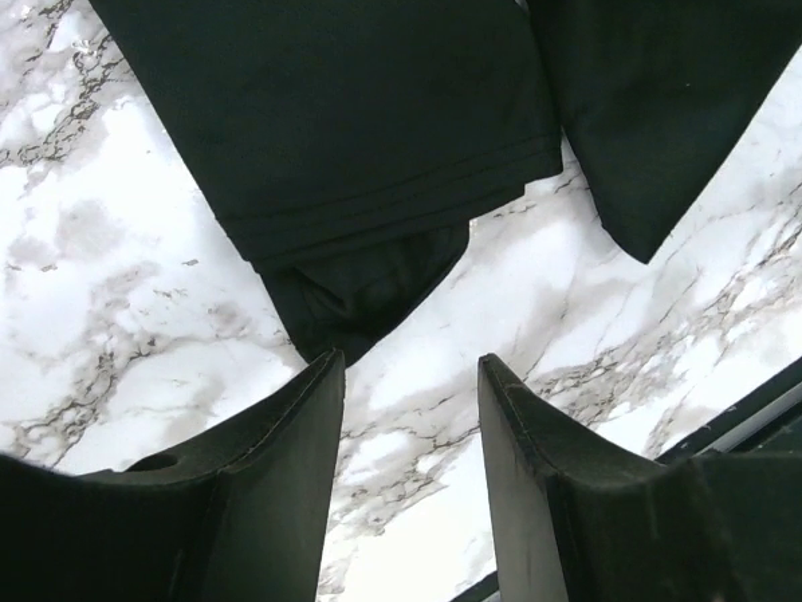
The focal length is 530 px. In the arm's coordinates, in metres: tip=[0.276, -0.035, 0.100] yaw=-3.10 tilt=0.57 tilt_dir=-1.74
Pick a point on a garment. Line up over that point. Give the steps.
Garment: at (350, 114)
Spot straight below the gripper: (394, 290)
Offset right in the picture: about -0.014 m
Offset up in the picture: about 0.069 m
Picture right, in the arm's axes = (cos(yaw), sin(yaw)) = (cos(-3.10), sin(-3.10)) = (-0.999, -0.042)
Picture up, in the arm's axes = (-sin(yaw), cos(yaw)) = (0.042, -0.999)
Move = offset right * picture right + offset up * picture up = -0.014 * (-0.999, -0.042) + 0.069 * (0.042, -0.999) = (0.017, -0.068) m
Goal = tip + move = (0.276, -0.035) + (0.017, -0.068) = (0.293, -0.103) m
Length of the move = sqrt(0.017^2 + (-0.068)^2) = 0.070 m
Lined up before moving (within 0.02 m)? 0.070 >= 0.02, so no
